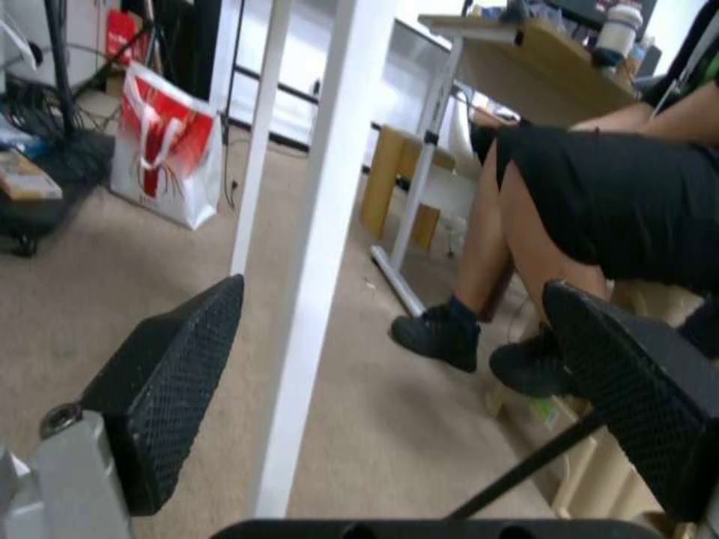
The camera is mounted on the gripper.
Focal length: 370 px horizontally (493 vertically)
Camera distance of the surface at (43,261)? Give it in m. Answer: 0.837 m
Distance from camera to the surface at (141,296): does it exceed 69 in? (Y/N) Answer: N
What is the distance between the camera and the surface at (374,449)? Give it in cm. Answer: 75.0 cm
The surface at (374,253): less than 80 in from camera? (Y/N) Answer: Y
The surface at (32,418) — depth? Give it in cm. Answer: 54.7 cm
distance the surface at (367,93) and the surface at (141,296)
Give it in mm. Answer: 830 mm
